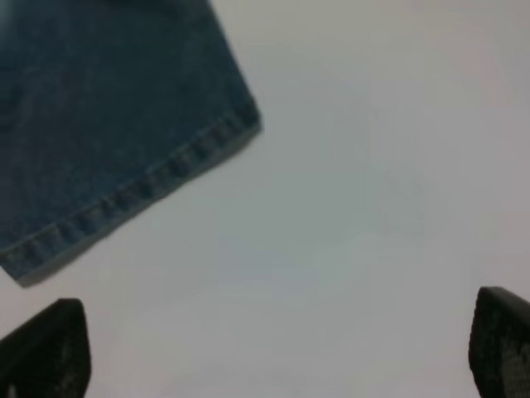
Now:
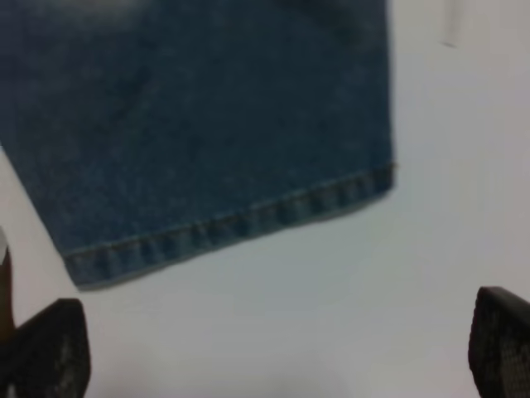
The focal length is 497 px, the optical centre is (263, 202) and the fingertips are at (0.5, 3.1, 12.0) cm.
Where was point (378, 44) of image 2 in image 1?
[202, 12]
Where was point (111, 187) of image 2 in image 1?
[21, 186]
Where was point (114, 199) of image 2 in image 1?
[27, 196]
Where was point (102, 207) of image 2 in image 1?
[18, 207]
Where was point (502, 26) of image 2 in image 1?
out of view
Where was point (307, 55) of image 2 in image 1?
[148, 36]
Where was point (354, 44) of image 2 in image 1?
[182, 18]
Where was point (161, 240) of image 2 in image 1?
[76, 220]
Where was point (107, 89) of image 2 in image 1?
out of view
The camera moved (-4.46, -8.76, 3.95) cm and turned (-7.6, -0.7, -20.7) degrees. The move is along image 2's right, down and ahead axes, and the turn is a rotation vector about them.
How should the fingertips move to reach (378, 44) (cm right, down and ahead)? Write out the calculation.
In image 1: (202, 12)
Lens distortion: small
With the camera's turn undone = (202, 12) rotated by (7.6, 0.7, 20.7) degrees = (292, -76)
Parallax in y = -76 − 44 = -120 px
Pixels from centre = -76 − 202 = -278 px
Depth = (focal length × move down − pixels from centre × move ahead) ÷ parallax = (497 × (-8.76) − (-278) × 3.95) ÷ (-120) = (-4353.72 − (-1098.1)) ÷ (-120) = -3255.62 ÷ (-120) = 27.1 cm
Right of the camera = (x − centre x) × depth ÷ focal length = (378 − 263) × 27.1 ÷ 497 = 6.3 cm
Down from the camera = (y − centre y) × depth ÷ focal length = (44 − 202) × 27.1 ÷ 497 = -8.6 cm
Offset = (right, down, depth) − fingertips = (6.3, -8.6, 27.1) − (0.5, 3.1, 12.0) = (5.8, -11.7, 15.1) cm
Between the fingers? no
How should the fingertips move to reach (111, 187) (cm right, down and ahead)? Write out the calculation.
In image 1: (21, 186)
Lens distortion: small
With the camera's turn undone = (21, 186) rotated by (7.6, 0.7, 20.7) degrees = (56, 35)
Parallax in y = 35 − 187 = -152 px
Pixels from centre = 35 − 202 = -167 px
Depth = (focal length × move down − pixels from centre × move ahead) ÷ parallax = (497 × (-8.76) − (-167) × 3.95) ÷ (-152) = (-4353.72 − (-659.65)) ÷ (-152) = -3694.07 ÷ (-152) = 24.3 cm
Right of the camera = (x − centre x) × depth ÷ focal length = (111 − 263) × 24.3 ÷ 497 = -7.4 cm
Down from the camera = (y − centre y) × depth ÷ focal length = (187 − 202) × 24.3 ÷ 497 = -0.7 cm
Offset = (right, down, depth) − fingertips = (-7.4, -0.7, 24.3) − (0.5, 3.1, 12.0) = (-7.9, -3.8, 12.3) cm
Between the fingers? no
